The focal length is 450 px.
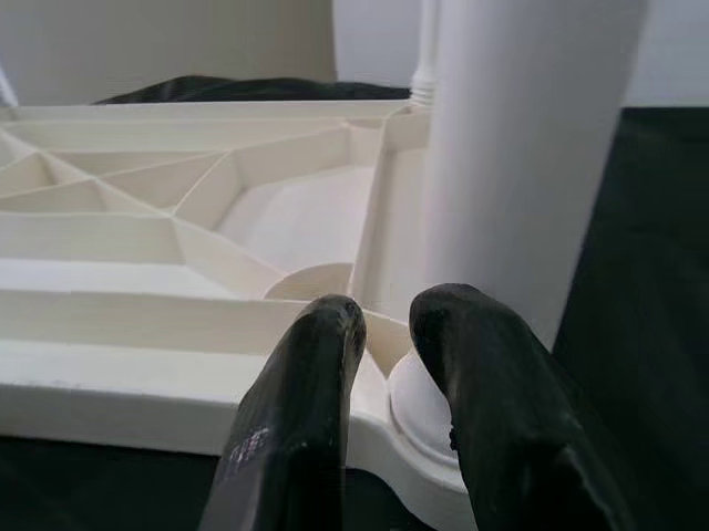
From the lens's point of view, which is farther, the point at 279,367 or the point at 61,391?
the point at 61,391

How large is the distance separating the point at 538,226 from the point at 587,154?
0.049 ft

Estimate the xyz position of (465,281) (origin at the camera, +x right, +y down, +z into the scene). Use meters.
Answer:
(0.023, 0.004, 0.094)

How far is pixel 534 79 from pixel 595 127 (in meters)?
0.014

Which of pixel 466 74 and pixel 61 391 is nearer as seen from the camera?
pixel 466 74

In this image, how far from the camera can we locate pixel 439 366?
86mm

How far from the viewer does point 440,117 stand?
0.287 ft

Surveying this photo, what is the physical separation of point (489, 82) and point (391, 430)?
81 mm

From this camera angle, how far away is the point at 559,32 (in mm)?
69

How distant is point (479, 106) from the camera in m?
0.079

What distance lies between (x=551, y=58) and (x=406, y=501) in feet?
0.348

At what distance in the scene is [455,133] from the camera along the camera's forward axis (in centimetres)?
8.4

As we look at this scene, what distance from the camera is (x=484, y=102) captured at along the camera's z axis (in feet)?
0.257

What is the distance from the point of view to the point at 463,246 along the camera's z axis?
0.092m

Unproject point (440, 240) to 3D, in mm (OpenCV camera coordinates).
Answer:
(18, -4, 96)

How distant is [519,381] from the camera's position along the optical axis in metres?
0.064

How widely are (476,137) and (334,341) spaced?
0.146ft

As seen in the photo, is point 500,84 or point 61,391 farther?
point 61,391

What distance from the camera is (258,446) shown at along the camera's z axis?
6.0cm

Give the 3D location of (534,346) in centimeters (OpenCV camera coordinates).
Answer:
(2.8, 1.4, 7.0)
